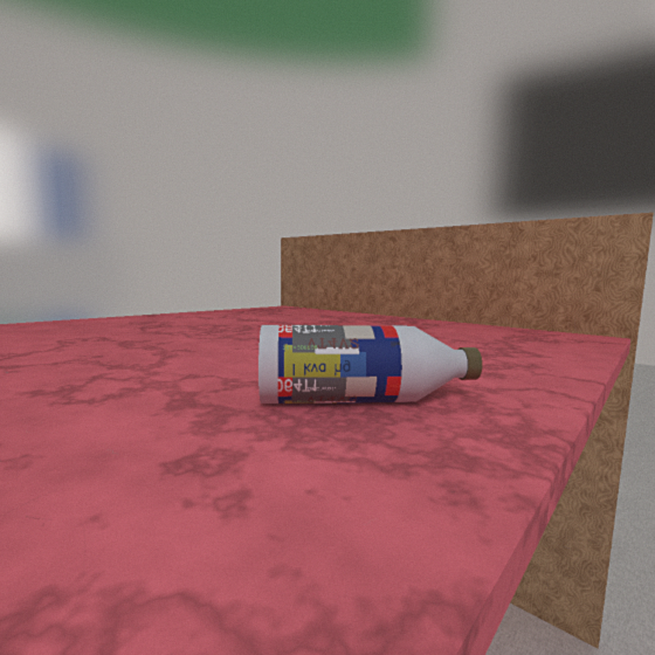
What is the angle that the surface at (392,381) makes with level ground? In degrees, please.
77°
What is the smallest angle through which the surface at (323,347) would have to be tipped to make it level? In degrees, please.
54°
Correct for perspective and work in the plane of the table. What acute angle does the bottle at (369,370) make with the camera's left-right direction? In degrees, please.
5°
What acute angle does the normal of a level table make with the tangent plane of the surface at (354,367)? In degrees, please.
7°
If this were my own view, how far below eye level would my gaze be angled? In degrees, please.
8°
